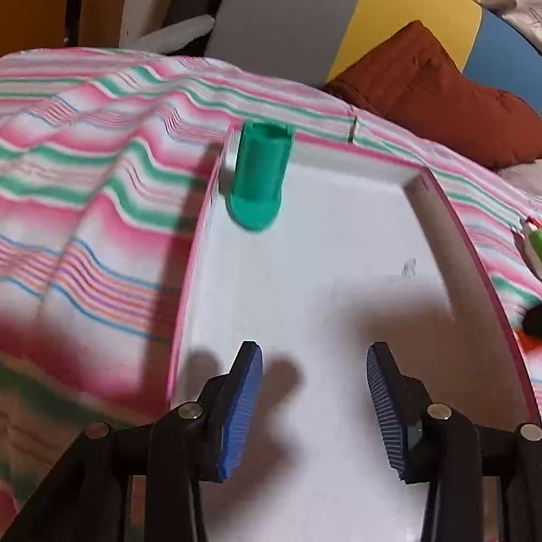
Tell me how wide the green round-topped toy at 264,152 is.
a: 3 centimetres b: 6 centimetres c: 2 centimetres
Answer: a
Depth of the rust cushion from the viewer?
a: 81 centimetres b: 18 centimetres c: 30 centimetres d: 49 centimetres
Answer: d
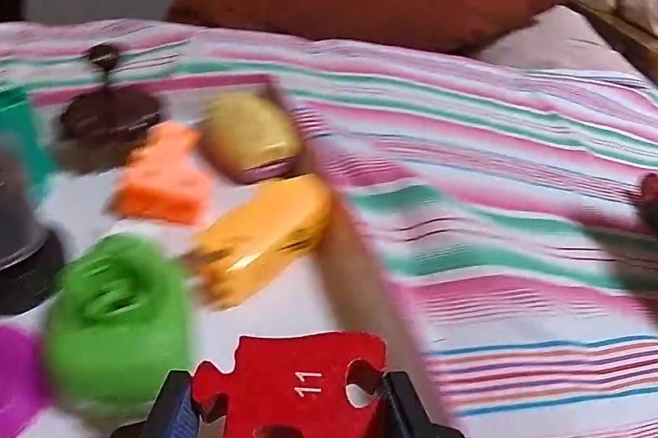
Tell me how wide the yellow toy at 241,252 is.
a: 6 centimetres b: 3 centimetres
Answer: b
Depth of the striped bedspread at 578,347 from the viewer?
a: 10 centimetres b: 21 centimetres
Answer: b
